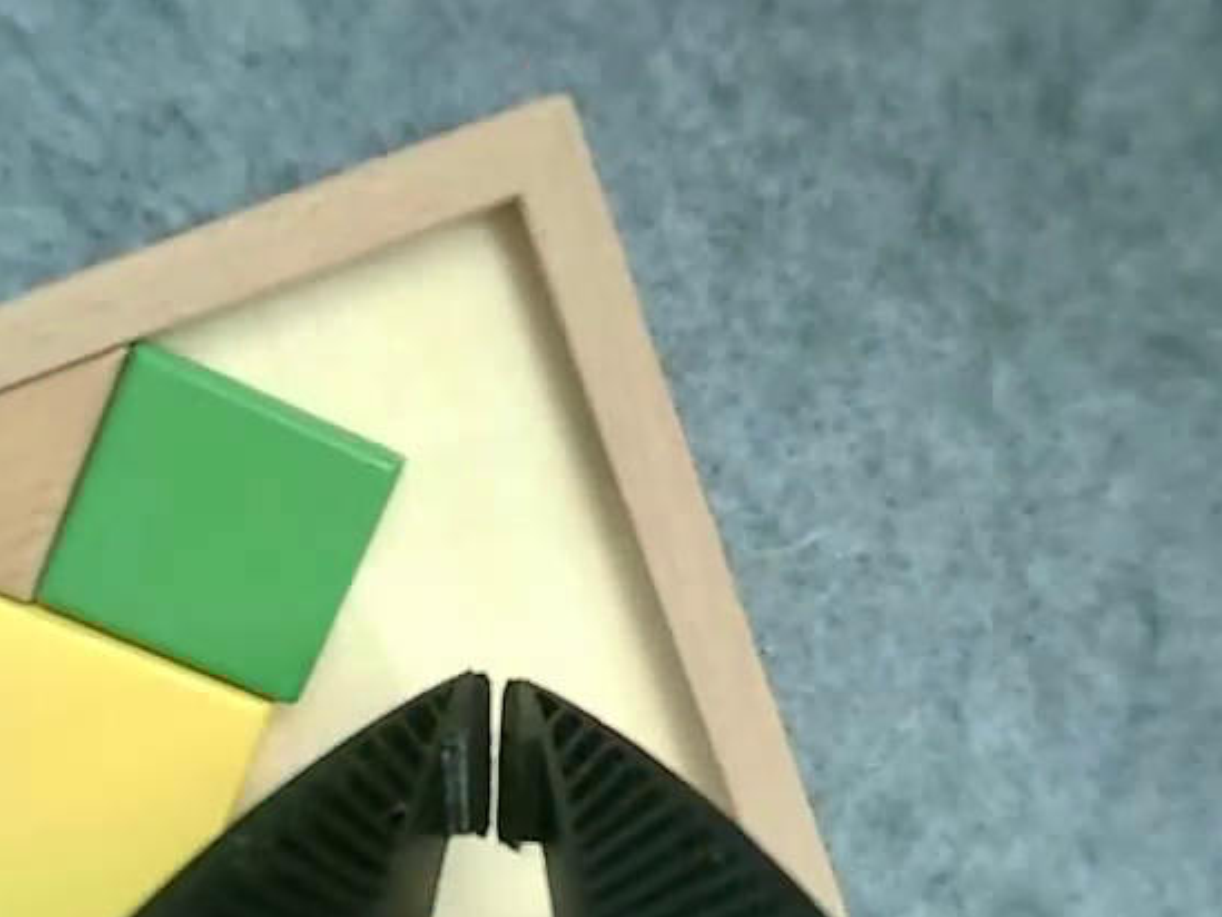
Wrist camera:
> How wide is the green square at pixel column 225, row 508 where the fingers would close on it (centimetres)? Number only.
3
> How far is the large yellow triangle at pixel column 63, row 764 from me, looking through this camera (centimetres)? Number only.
13
